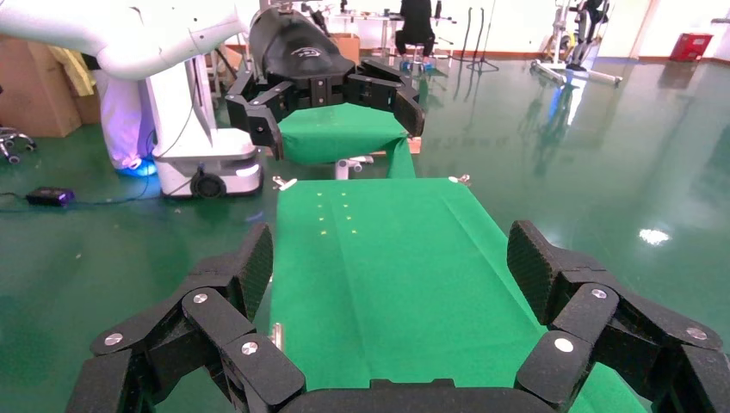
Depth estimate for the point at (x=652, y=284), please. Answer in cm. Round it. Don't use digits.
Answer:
One hundred sixty centimetres
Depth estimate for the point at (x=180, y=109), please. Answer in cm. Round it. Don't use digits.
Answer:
One hundred eighty-eight centimetres
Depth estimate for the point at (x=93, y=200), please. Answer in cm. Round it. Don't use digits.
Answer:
Two hundred four centimetres
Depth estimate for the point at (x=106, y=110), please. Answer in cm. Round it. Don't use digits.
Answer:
Two hundred eleven centimetres
